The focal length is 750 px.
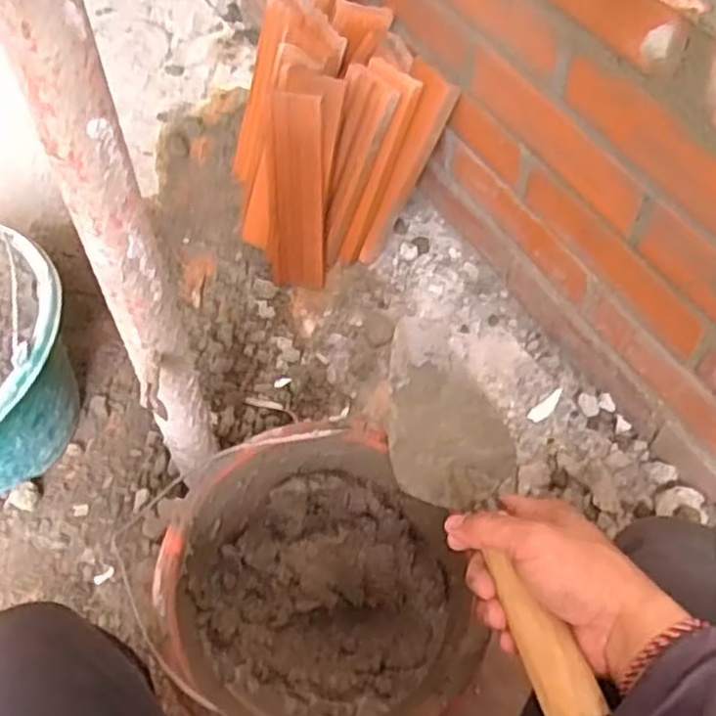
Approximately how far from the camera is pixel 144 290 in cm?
48.9

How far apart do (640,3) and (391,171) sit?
359 millimetres

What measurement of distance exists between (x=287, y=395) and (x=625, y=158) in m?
0.410

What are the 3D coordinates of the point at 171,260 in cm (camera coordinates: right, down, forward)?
(-22.8, -11.9, 91.4)

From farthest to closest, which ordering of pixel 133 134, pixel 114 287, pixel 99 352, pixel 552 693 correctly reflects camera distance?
pixel 133 134
pixel 99 352
pixel 114 287
pixel 552 693

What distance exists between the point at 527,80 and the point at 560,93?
4.4cm

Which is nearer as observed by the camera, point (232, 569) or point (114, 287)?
point (114, 287)

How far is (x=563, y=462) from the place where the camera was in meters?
0.745

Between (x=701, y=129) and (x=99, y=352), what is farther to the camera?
(x=99, y=352)

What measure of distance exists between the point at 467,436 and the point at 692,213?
240mm

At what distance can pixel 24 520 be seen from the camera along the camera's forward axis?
74.5 centimetres

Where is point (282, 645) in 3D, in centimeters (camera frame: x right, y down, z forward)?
(-5.8, 22.0, 57.3)

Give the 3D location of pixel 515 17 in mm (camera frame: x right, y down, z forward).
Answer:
(134, -290, 635)

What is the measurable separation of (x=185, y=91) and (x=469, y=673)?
35.54 inches

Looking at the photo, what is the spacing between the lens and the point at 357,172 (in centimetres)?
82.0

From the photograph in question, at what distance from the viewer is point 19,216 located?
0.961 m

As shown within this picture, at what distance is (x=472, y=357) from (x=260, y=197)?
0.976ft

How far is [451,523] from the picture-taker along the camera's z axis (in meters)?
0.434

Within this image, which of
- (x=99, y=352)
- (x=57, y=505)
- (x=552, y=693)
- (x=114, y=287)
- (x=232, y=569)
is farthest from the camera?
(x=99, y=352)

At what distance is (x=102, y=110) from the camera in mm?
378

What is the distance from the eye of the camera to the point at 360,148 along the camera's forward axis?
799 millimetres

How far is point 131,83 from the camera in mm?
1116

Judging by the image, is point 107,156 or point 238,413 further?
point 238,413
